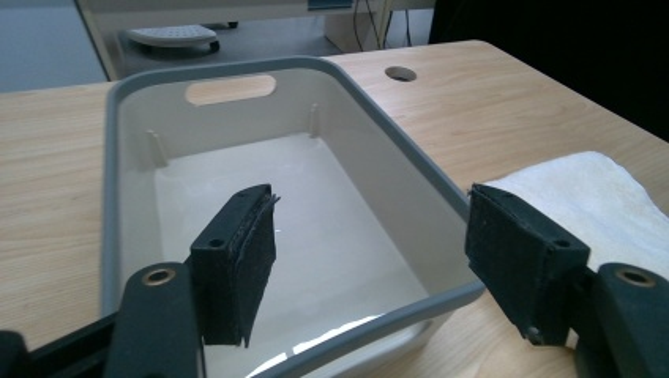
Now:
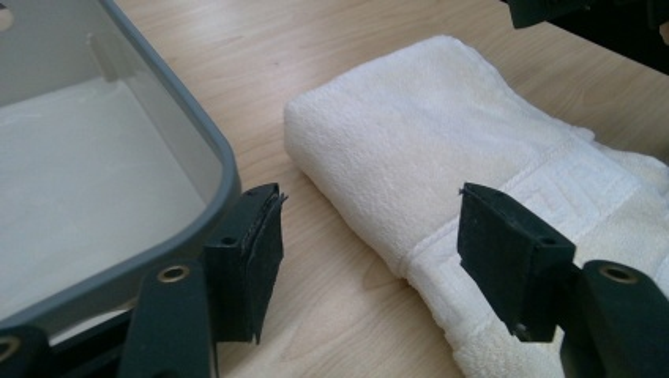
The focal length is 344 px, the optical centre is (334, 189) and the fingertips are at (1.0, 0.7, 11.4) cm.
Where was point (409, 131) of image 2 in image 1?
[586, 230]
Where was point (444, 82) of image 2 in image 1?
[598, 191]
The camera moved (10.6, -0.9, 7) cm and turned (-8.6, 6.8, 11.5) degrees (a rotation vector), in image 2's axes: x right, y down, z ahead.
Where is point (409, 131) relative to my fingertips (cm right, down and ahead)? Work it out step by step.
Same point in image 1: (586, 230)
Lens distortion: small
Corrected for the turn = (586, 230) rotated by (8.6, -6.8, -11.5) degrees = (527, 134)
Disparity in x = 527 − 409 = 118 px
Pixels from centre = 527 − 334 = 193 px
Depth = (focal length × move right − pixels from centre × move ahead) ÷ disparity = (344 × 10.6 − 193 × 7) ÷ 118 = (3646.4 − 1351) ÷ 118 = 2295.4 ÷ 118 = 19.5 cm
Right of the camera = (x − centre x) × depth ÷ focal length = (409 − 334) × 19.5 ÷ 344 = 4.3 cm
Down from the camera = (y − centre y) × depth ÷ focal length = (131 − 189) × 19.5 ÷ 344 = -3.3 cm
From the fingertips = (right, down, depth) − fingertips = (4.3, -3.3, 19.5) − (1.0, 0.7, 11.4) = (3.3, -4.0, 8.1) cm
Between the fingers? no
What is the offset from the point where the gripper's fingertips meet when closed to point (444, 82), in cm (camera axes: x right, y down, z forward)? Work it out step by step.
Same point in image 1: (598, 191)
Lens distortion: small
Corrected for the turn = (598, 191) rotated by (8.6, -6.8, -11.5) degrees = (534, 95)
Disparity in x = 534 − 444 = 90 px
Pixels from centre = 534 − 334 = 200 px
Depth = (focal length × move right − pixels from centre × move ahead) ÷ disparity = (344 × 10.6 − 200 × 7) ÷ 90 = (3646.4 − 1400) ÷ 90 = 2246.4 ÷ 90 = 25.0 cm
Right of the camera = (x − centre x) × depth ÷ focal length = (444 − 334) × 25.0 ÷ 344 = 8.0 cm
Down from the camera = (y − centre y) × depth ÷ focal length = (82 − 189) × 25.0 ÷ 344 = -7.8 cm
From the fingertips = (right, down, depth) − fingertips = (8.0, -7.8, 25.0) − (1.0, 0.7, 11.4) = (7.0, -8.5, 13.6) cm
Between the fingers? no
